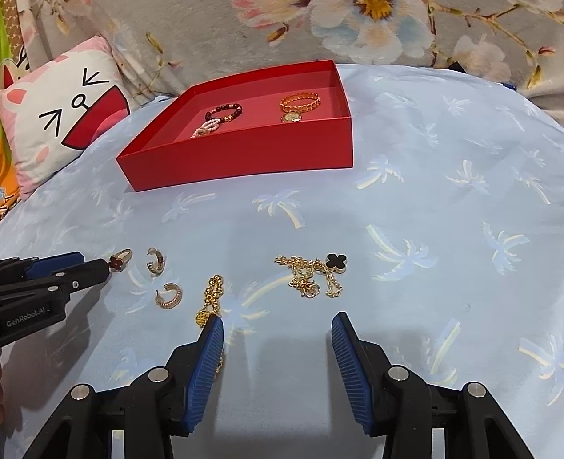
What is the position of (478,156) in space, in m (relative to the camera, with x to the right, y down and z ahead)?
(0.206, -0.082, 0.229)

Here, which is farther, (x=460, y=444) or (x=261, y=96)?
(x=261, y=96)

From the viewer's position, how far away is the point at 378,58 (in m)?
0.438

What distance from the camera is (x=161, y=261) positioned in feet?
0.628

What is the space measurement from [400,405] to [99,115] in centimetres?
70.6

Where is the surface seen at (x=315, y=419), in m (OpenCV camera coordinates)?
(0.015, 0.083, 0.100)

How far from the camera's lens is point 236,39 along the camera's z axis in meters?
0.472

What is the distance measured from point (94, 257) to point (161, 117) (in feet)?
0.720

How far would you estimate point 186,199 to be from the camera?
9.74 inches

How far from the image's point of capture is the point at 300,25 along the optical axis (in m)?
0.422

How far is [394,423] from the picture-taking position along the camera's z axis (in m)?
0.056

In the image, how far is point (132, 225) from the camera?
235 millimetres

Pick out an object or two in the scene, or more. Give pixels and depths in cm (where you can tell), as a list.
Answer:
- black clover (314, 273): 16.1 cm
- gold chain bracelet (211, 297)
- red box (240, 155): 24.0 cm
- gold ring (120, 260)

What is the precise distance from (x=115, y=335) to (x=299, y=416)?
5.01 inches

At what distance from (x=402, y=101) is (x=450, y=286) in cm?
28.0

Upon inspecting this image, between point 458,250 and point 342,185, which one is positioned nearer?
point 458,250

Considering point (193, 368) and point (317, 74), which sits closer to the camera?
point (193, 368)

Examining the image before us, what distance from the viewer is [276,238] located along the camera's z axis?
0.188m
